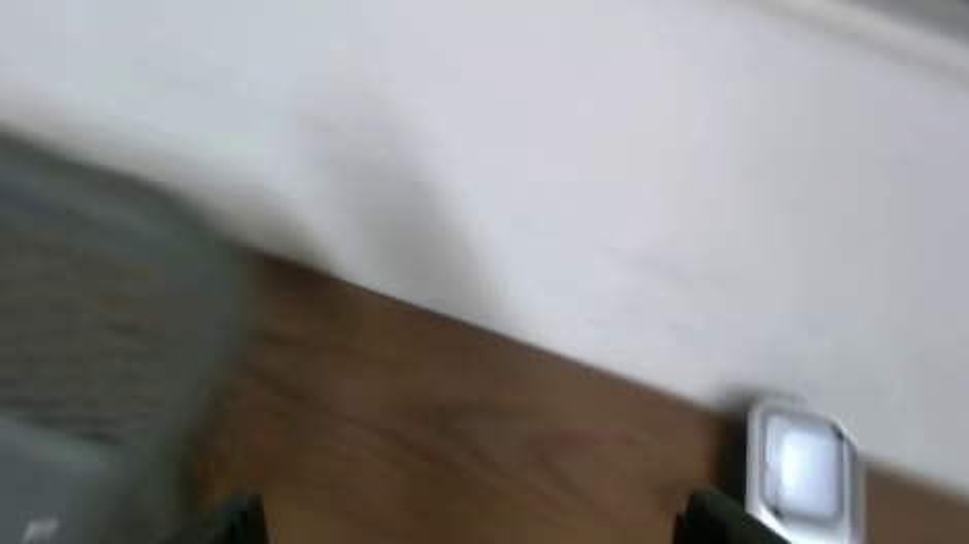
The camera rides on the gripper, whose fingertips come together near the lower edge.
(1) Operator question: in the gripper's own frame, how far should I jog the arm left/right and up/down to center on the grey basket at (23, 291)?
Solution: Move 22.3 cm to the left and 7.6 cm down.
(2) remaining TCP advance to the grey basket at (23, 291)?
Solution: Around 22.8 cm forward.
